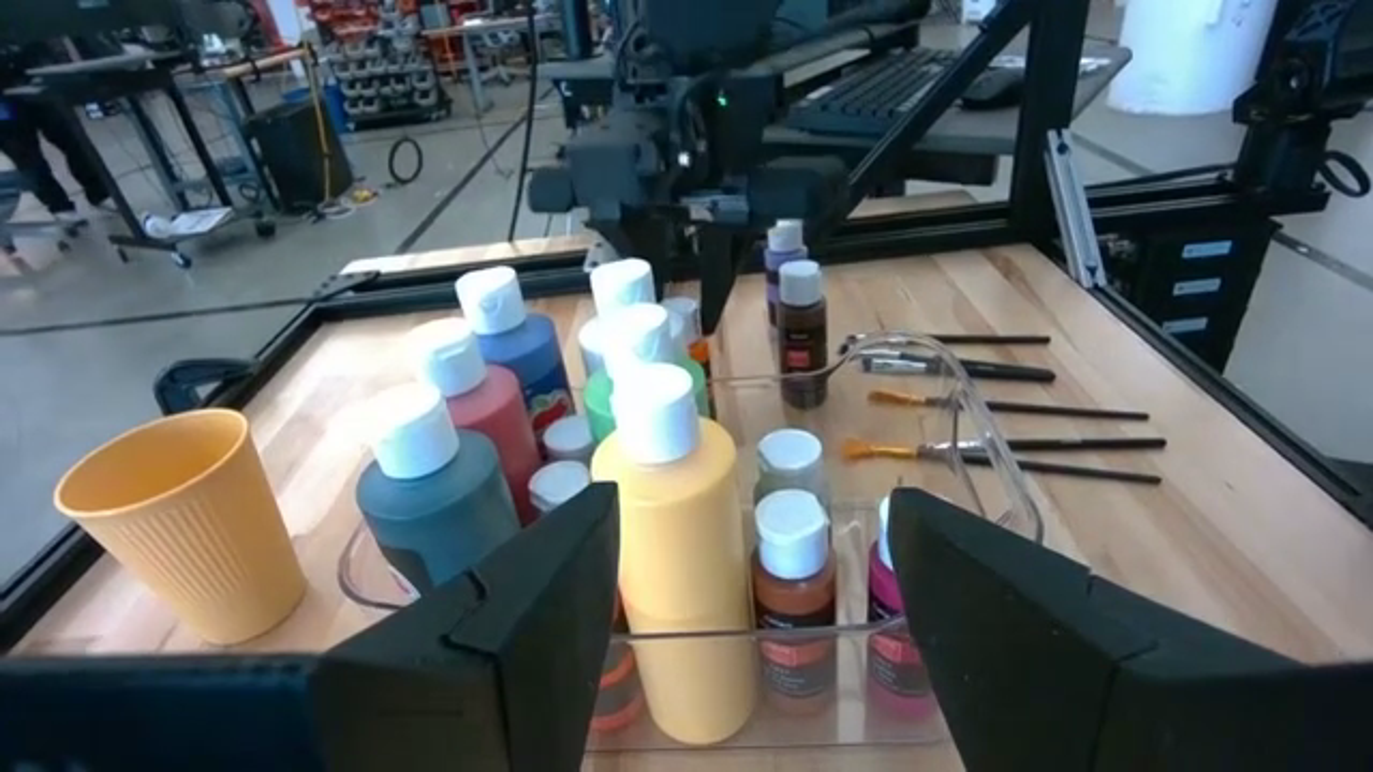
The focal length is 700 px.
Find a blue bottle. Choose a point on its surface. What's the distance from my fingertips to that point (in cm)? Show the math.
Where the fingertips would meet: at (757, 514), depth ≈ 11.0 cm
Blue bottle: at (518, 333), depth ≈ 31.8 cm
Forward = object depth - fingertip depth = 31.8 - 11.0 = 20.8 cm
Right of the fingertips ≈ -9.0 cm
Down from the fingertips ≈ -4.6 cm
Straight-line distance = √(forward² + right² + down²) = √(20.8² + (-9.0)² + (-4.6)²) = 23.1 cm
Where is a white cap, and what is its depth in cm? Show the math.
Position in the image: (788, 515)
Edge pixels: (789, 489), (795, 577)
Size in the image = √((795 - 789)² + (577 - 489)²) = 88 px
True size ≈ 3.2 cm
Depth = focal length × true size / size in the image = 700 × 3.2 / 88 = 25.5 cm
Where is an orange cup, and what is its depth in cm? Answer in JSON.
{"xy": [207, 494], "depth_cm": 32.0}
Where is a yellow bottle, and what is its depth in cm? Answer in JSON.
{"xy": [666, 453], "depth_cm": 22.1}
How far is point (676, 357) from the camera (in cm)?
29.0
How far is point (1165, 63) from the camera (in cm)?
343.8
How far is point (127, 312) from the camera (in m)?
3.163
